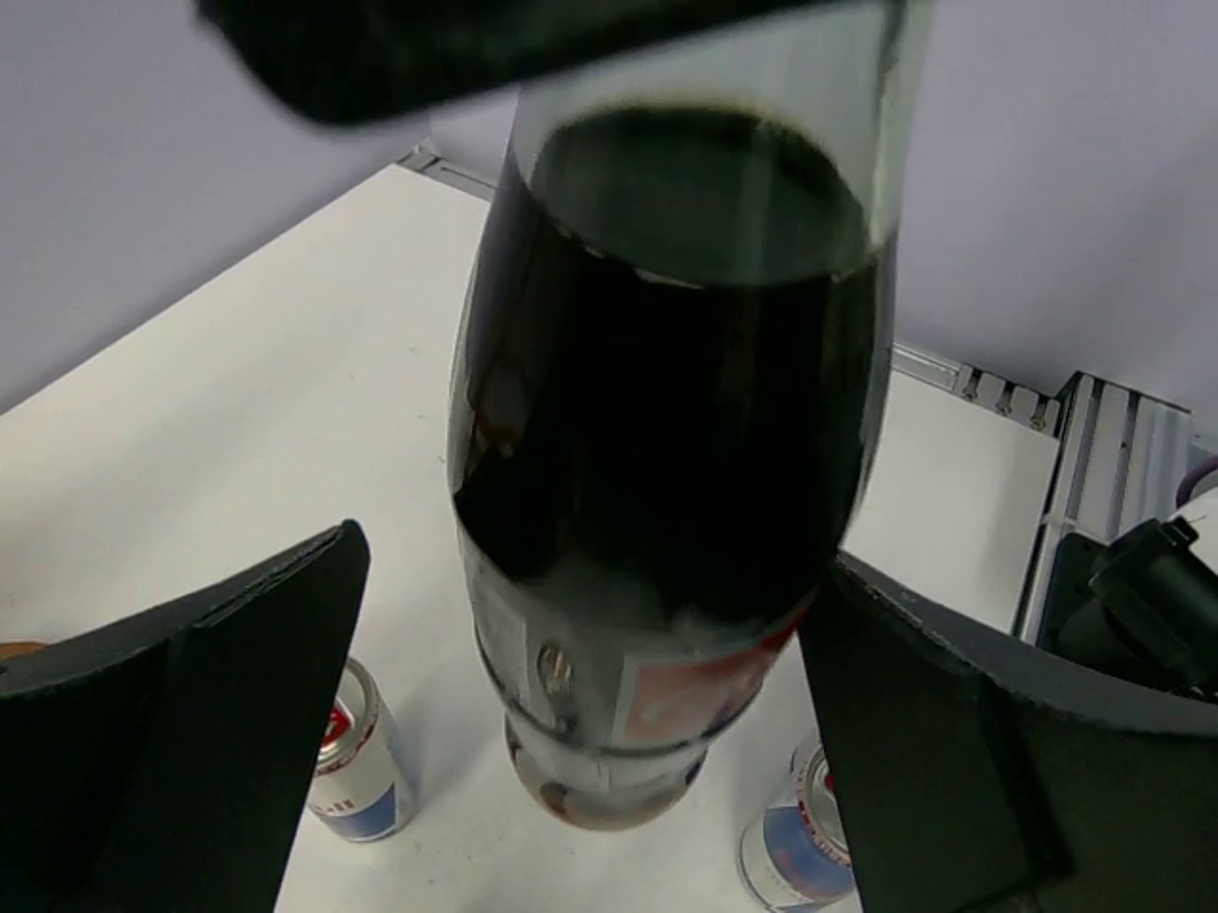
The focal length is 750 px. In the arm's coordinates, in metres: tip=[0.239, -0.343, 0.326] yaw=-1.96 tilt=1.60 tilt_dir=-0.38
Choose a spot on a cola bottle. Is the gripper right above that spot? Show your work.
Cola bottle: at (670, 375)
Going straight down, the gripper lands at: (560, 886)
Error right in the image ~ 0.008 m
Error up in the image ~ -0.028 m, after correcting for the viewing angle (in raw pixels, the point is above the landing spot)
Image right, in the arm's axes = (cos(yaw), sin(yaw)) = (cos(-1.96), sin(-1.96)) = (-0.379, -0.925)
Image up, in the arm's axes = (-sin(yaw), cos(yaw)) = (0.925, -0.379)
Move = error right * image right + error up * image up = 0.008 * (-0.379, -0.925) + (-0.028) * (0.925, -0.379) = (-0.029, 0.003) m
New position = tip + move = (0.239, -0.343) + (-0.029, 0.003) = (0.210, -0.340) m
Distance to move = sqrt((-0.029)**2 + 0.003**2) = 0.029 m
Lined up (within 0.02 m)? 0.029 >= 0.02, so no
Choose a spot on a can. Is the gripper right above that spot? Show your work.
Can: at (362, 794)
Going straight down, the gripper lands at: (560, 886)
Error right in the image ~ -0.090 m
Error up in the image ~ 0.016 m
Image right, in the arm's axes = (cos(yaw), sin(yaw)) = (cos(-1.96), sin(-1.96)) = (-0.379, -0.925)
Image up, in the arm's axes = (-sin(yaw), cos(yaw)) = (0.925, -0.379)
Move = error right * image right + error up * image up = -0.090 * (-0.379, -0.925) + 0.016 * (0.925, -0.379) = (0.049, 0.077) m
New position = tip + move = (0.239, -0.343) + (0.049, 0.077) = (0.288, -0.266) m
Distance to move = sqrt(0.049**2 + 0.077**2) = 0.091 m
Lined up (within 0.02 m)? 0.091 >= 0.02, so no
